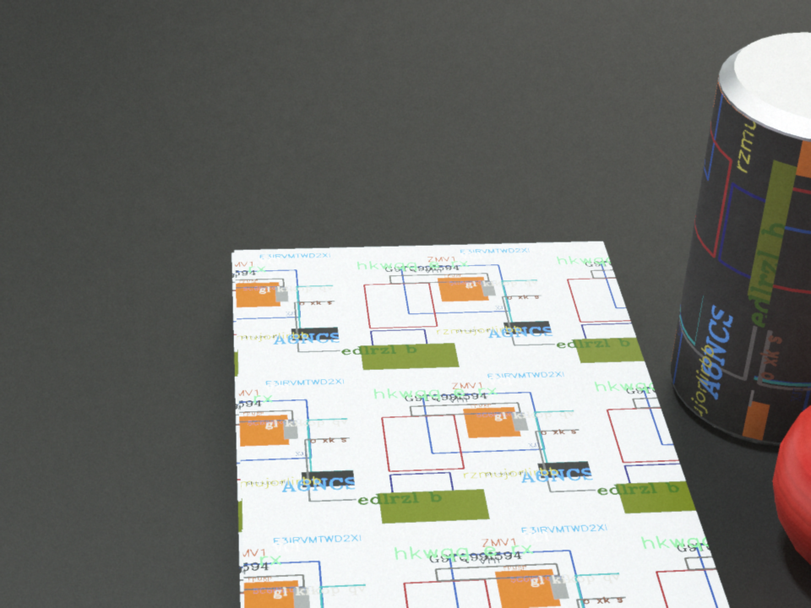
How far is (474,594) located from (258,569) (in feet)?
0.200

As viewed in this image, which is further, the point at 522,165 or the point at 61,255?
the point at 522,165

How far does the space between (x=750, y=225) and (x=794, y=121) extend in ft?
0.125

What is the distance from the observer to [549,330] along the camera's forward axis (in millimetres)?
565

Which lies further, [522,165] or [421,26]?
[421,26]

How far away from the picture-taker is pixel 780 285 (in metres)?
0.510

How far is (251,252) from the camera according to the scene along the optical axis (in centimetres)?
59.7

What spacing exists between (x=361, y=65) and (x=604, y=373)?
26.0cm

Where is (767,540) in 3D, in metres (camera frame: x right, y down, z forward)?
(0.112, 0.073, 0.515)

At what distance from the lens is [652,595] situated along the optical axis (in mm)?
467

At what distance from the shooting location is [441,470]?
1.660 ft

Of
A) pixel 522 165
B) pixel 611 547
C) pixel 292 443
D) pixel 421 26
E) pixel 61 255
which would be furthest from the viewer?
pixel 421 26

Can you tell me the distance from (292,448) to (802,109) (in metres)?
0.183

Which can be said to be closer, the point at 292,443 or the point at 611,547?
the point at 611,547

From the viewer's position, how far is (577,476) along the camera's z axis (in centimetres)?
50.6

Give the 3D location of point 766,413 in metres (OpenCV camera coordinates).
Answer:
(0.117, 0.035, 0.539)

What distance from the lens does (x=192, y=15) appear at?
31.07 inches

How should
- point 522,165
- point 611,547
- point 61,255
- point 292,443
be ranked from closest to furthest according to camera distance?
1. point 611,547
2. point 292,443
3. point 61,255
4. point 522,165

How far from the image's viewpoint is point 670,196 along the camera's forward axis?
674 millimetres

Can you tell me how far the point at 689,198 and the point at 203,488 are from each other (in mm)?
254

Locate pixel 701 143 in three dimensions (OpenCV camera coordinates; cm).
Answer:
(12.6, -6.9, 71.0)

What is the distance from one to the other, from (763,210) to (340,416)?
145mm

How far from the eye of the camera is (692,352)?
21.59 inches
